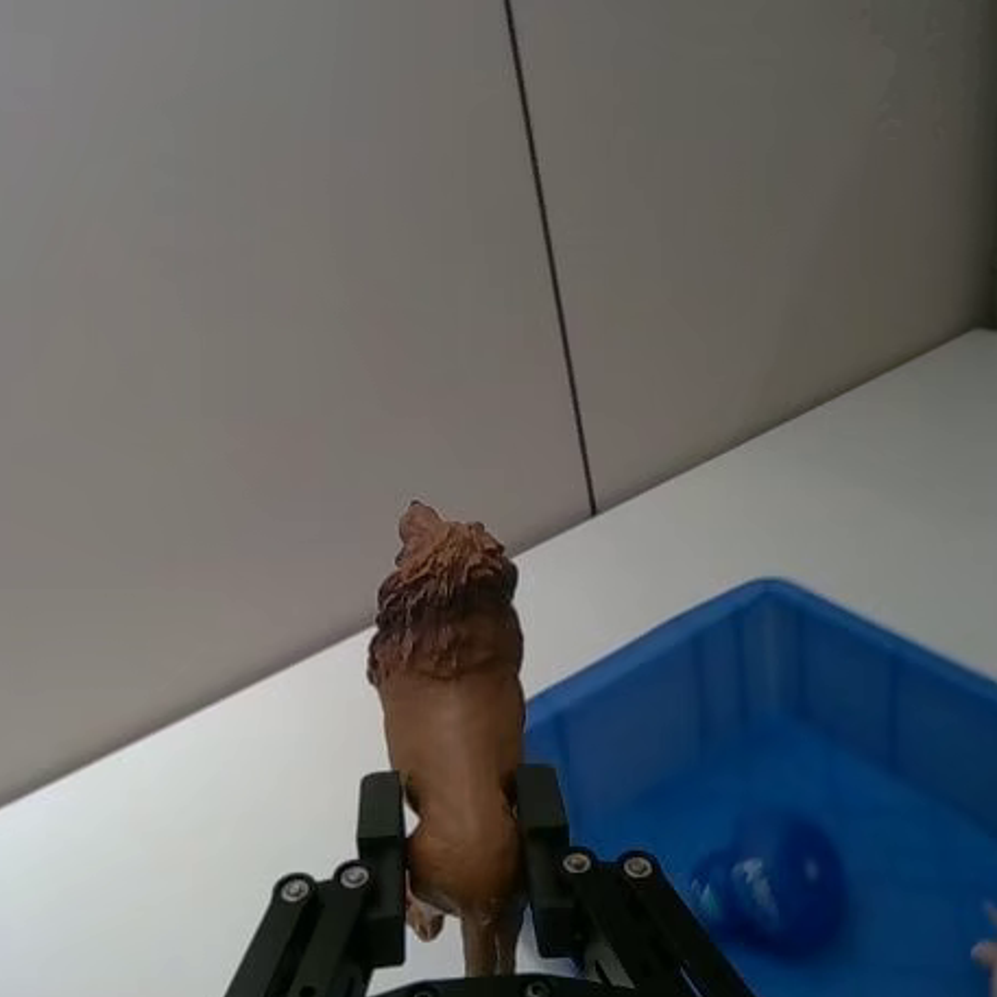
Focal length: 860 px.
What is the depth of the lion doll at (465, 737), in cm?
17.7
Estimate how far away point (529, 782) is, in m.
0.173
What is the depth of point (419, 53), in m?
0.469
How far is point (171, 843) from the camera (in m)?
0.418
